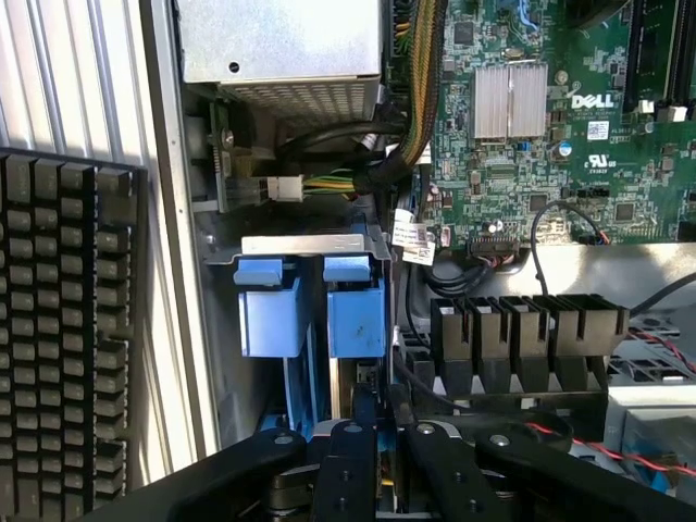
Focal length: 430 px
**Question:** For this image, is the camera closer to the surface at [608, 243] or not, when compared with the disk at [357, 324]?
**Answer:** nope

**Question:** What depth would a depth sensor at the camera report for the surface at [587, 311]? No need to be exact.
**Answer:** 224mm

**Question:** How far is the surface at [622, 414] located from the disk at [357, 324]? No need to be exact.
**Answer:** 173mm

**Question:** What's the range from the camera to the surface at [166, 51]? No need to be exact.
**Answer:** 131mm

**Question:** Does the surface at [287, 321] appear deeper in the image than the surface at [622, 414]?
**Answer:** nope

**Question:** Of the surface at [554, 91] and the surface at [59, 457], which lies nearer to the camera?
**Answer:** the surface at [554, 91]

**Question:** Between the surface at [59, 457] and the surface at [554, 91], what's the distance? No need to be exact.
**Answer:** 445mm

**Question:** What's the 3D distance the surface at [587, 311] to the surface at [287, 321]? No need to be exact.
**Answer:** 162mm

